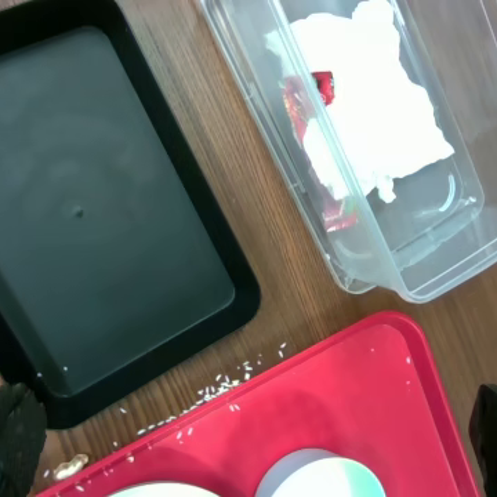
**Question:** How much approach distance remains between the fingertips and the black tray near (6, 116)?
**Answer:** 27 centimeters

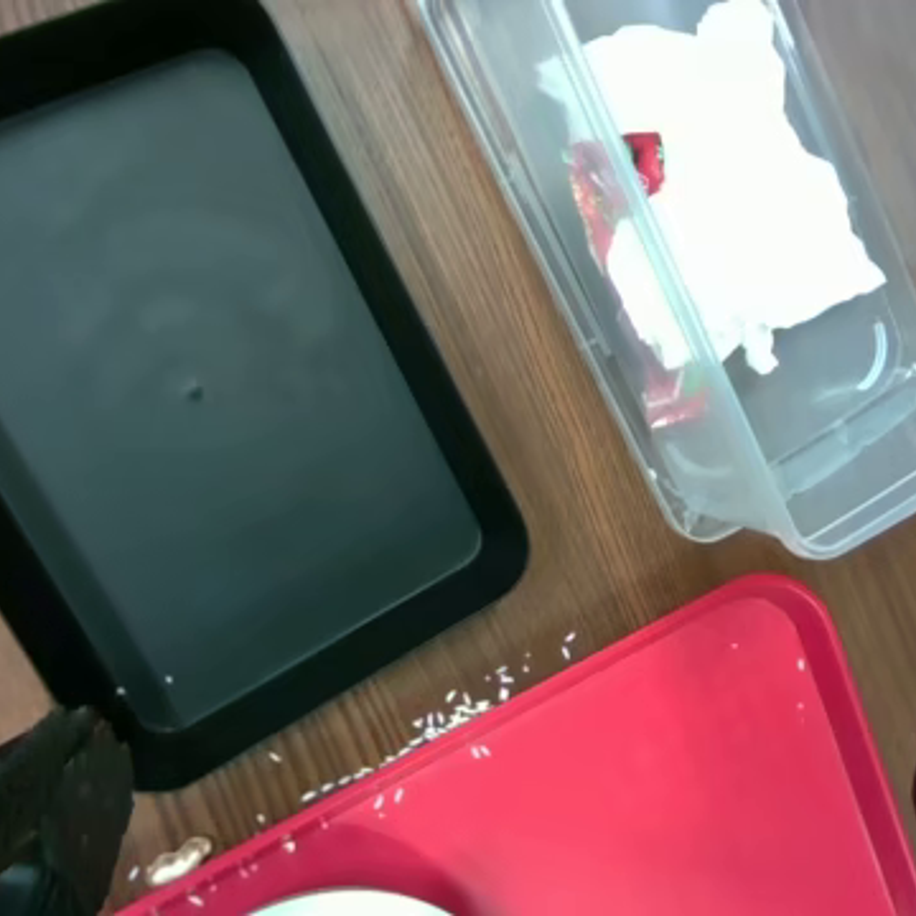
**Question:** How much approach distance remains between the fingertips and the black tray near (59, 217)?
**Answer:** 27 centimeters

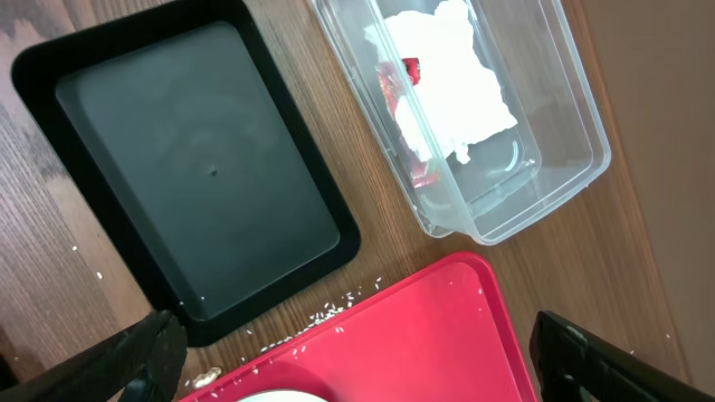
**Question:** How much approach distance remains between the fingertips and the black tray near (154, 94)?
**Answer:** 27 centimeters

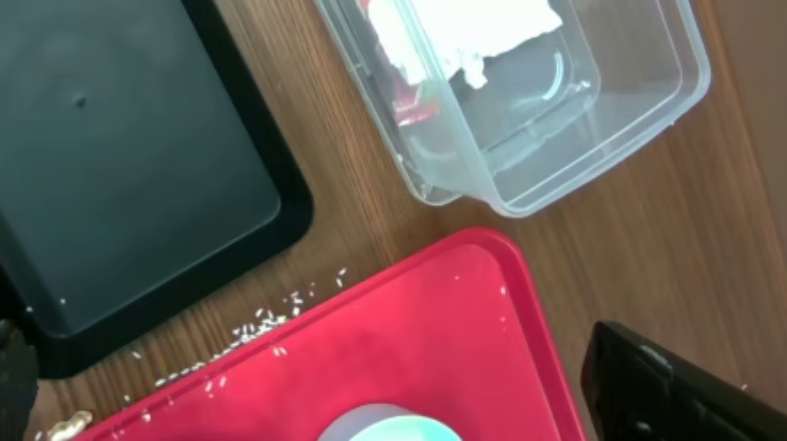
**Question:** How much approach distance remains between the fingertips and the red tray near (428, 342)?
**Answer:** 25 centimeters

